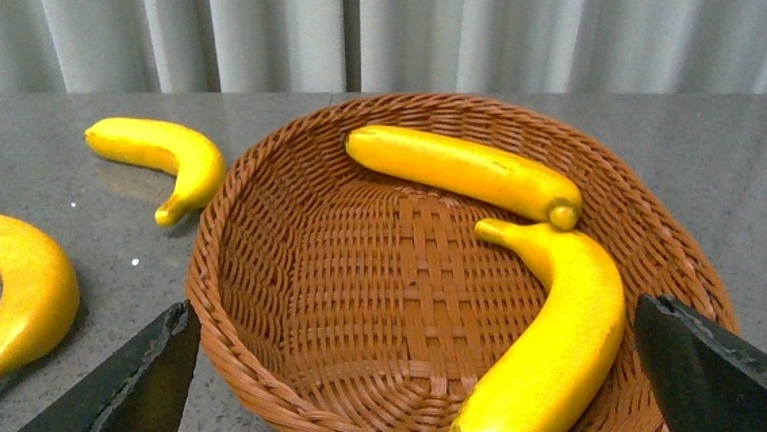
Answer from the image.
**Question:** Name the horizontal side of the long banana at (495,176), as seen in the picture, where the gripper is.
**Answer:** left

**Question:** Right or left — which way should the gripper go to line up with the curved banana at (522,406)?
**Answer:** right

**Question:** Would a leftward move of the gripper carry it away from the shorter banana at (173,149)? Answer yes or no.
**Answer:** no

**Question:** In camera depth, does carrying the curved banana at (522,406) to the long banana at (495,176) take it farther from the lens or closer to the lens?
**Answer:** farther

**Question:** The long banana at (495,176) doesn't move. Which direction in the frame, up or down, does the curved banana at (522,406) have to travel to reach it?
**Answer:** up

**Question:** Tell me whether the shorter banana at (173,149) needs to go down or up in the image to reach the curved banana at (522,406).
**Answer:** down

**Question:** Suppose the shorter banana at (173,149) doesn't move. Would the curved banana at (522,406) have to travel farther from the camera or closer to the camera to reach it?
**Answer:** farther

